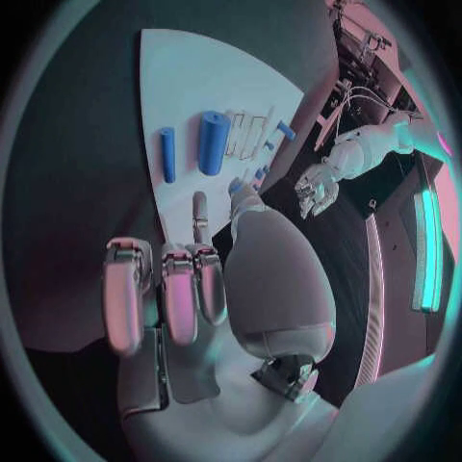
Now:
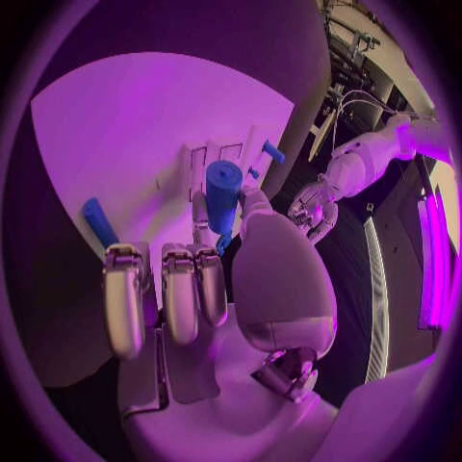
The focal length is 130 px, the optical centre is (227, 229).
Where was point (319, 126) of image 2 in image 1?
[326, 117]
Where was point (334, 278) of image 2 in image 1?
[334, 265]
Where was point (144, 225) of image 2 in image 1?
[189, 166]
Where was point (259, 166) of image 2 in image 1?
[274, 140]
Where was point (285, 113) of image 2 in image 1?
[296, 99]
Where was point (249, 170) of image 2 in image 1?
[266, 143]
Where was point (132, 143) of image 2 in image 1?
[199, 96]
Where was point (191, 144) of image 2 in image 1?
[232, 109]
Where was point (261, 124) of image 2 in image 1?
[278, 105]
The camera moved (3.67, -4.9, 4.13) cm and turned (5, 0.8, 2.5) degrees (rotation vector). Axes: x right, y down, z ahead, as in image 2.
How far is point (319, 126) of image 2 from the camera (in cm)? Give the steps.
Same point in image 1: (326, 117)
Lens distortion: too large to triangulate
Estimated depth ≈ 105.2 cm
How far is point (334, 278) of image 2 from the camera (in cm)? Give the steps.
Same point in image 1: (334, 265)
Lens distortion: too large to triangulate
Estimated depth ≈ 98.3 cm
